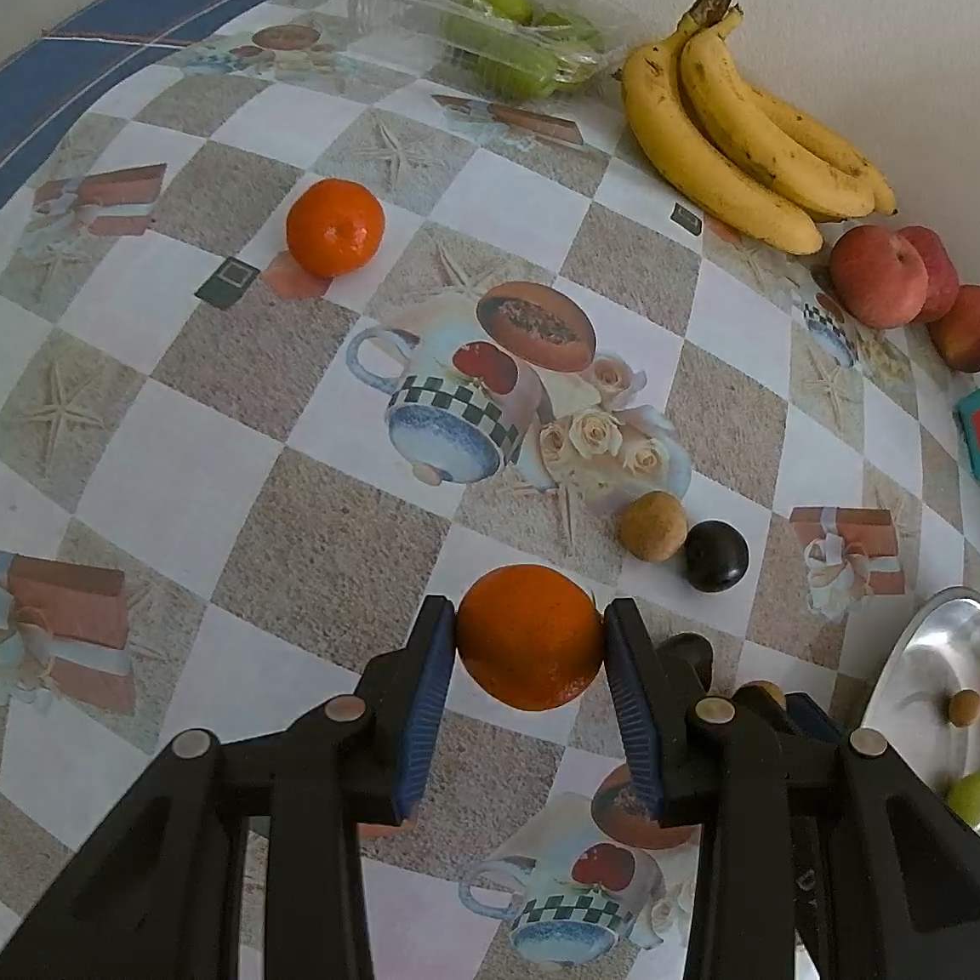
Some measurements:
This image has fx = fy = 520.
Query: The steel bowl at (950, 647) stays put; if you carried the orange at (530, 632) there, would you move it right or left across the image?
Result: Right.
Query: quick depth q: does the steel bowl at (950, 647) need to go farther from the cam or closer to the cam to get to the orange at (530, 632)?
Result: Closer.
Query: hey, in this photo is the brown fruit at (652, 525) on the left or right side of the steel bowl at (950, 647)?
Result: Left.
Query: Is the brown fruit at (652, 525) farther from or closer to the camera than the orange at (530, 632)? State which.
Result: Farther.
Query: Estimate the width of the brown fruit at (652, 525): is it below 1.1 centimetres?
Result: No.
